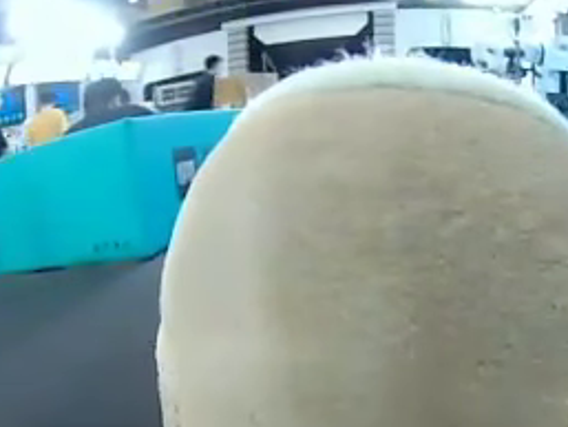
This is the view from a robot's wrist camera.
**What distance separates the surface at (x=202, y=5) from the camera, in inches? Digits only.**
256.4

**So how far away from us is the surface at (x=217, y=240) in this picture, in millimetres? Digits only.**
57

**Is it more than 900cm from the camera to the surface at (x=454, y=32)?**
No

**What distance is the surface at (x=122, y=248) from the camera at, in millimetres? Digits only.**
464

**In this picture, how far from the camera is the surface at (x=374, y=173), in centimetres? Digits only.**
5.2

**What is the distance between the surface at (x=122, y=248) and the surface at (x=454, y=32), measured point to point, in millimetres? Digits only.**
6099

